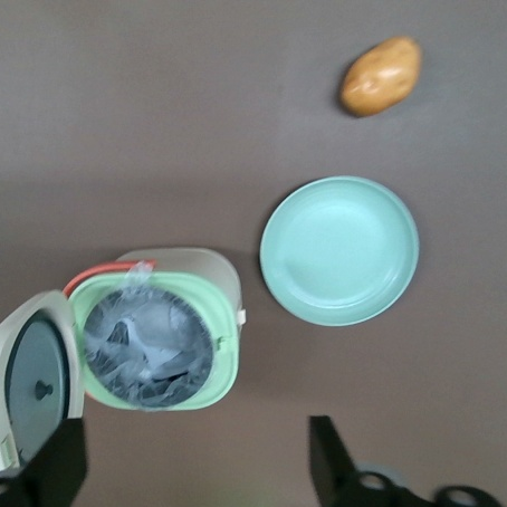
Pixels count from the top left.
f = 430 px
(1) lateral delta fingertips to the open pot at (146, 340)
Report lengths in cm. Tell me briefly.
Solution: Approximately 7.5 centimeters left.
(2) Would the open pot at (146, 340) remain out ahead of the end effector after it moves 47 centimeters forward? Return a boolean.
Solution: false
